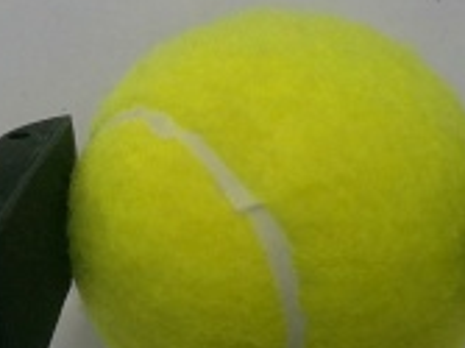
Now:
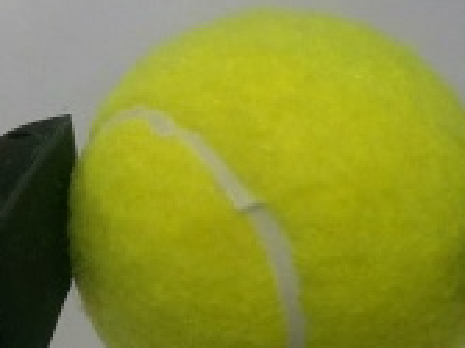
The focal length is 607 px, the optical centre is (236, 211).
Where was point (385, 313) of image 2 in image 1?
moved
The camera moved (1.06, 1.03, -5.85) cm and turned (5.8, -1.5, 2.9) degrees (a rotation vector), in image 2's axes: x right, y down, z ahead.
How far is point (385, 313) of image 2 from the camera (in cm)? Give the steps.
Same point in image 1: it moved, so can't triangulate
Estimated depth ≈ 8.3 cm
